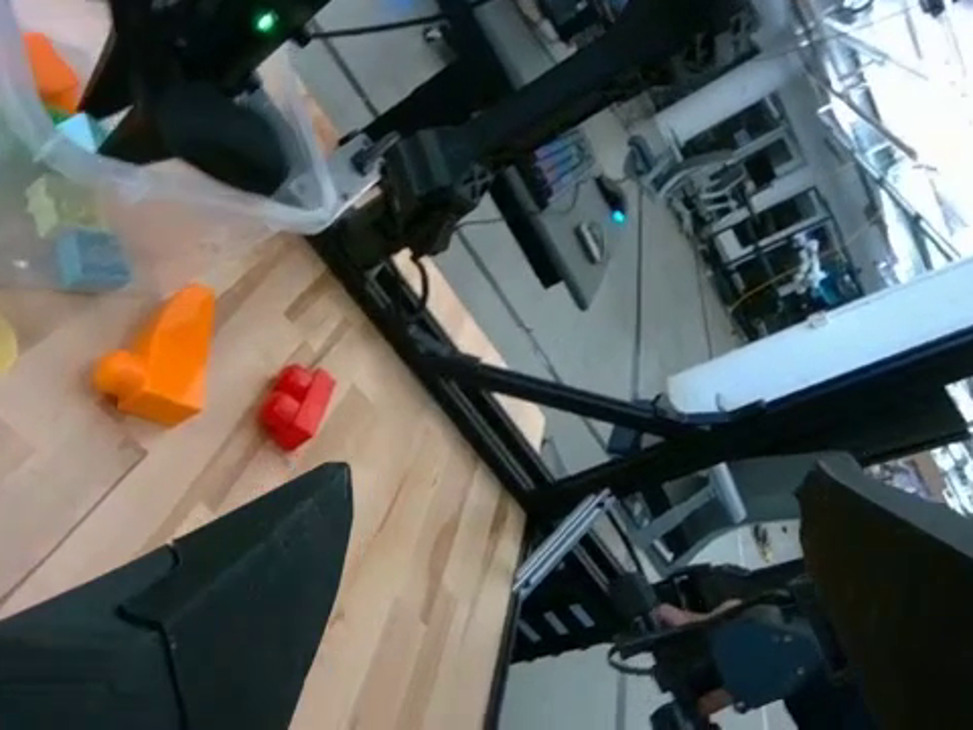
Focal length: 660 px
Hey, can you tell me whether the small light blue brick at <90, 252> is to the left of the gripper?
Yes.
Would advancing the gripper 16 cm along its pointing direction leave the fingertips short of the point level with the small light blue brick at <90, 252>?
Yes.
